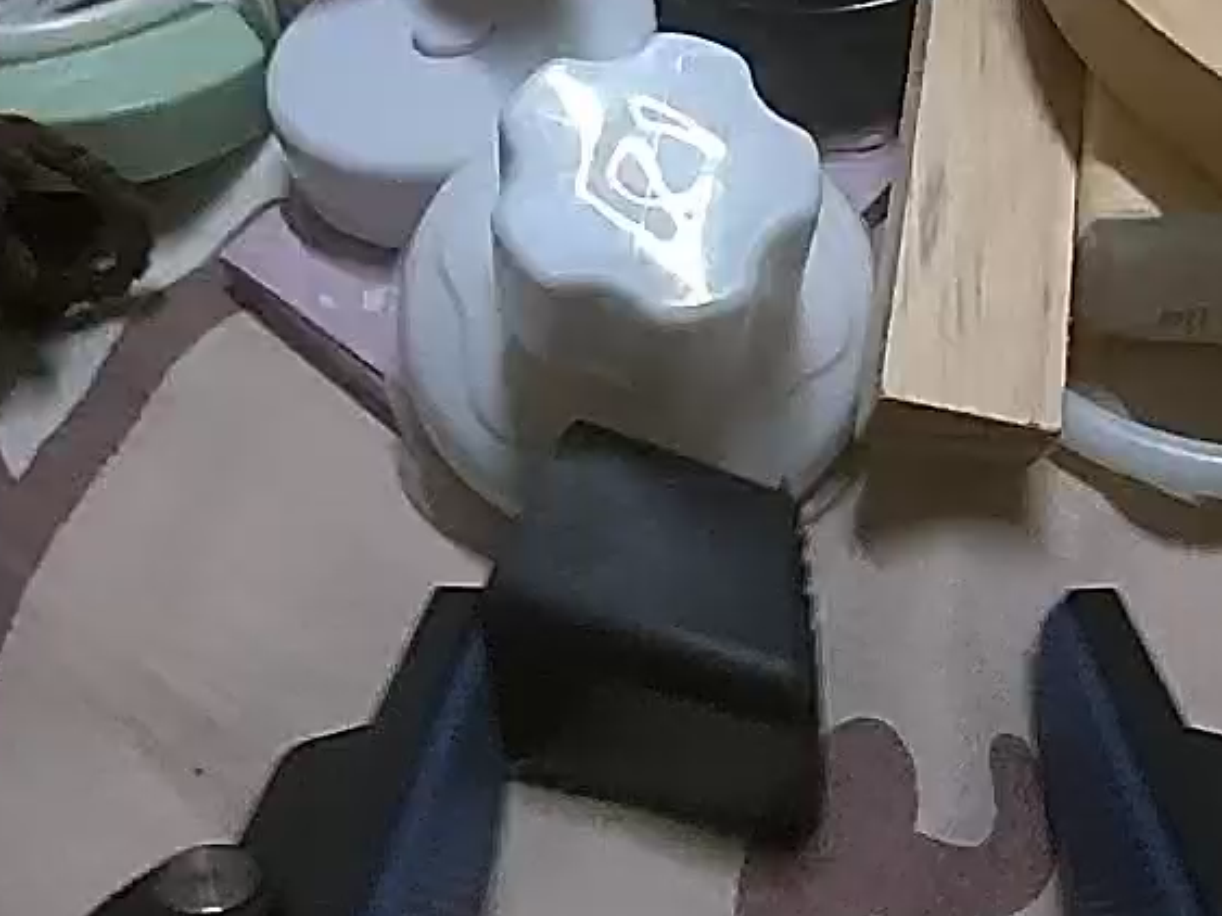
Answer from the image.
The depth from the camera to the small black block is 10.5 centimetres.
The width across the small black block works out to 2.7 centimetres.
